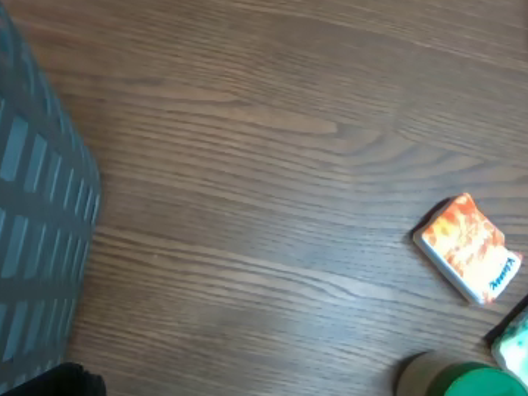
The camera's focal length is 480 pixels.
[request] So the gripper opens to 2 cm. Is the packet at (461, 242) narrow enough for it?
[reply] no
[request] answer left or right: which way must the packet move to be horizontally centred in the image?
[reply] left
